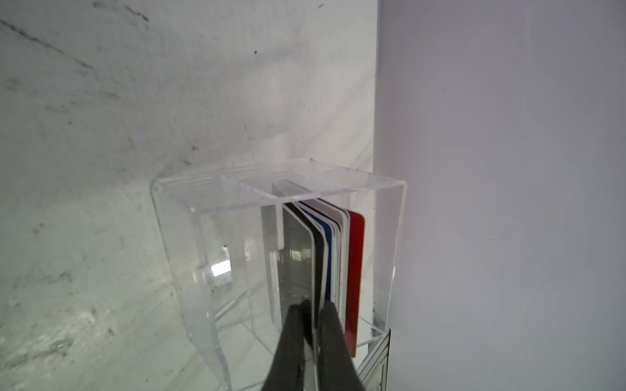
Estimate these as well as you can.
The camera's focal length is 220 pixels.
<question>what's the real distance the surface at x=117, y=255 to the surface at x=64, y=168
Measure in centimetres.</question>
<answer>4.4 cm</answer>
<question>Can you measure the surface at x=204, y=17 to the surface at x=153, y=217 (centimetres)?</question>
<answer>10.1 cm</answer>
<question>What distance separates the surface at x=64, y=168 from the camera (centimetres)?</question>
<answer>9.1 cm</answer>
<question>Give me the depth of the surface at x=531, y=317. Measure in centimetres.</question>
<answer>26.2 cm</answer>
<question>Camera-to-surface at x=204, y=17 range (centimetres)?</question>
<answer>11.3 cm</answer>
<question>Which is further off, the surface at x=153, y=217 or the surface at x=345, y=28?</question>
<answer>the surface at x=345, y=28</answer>
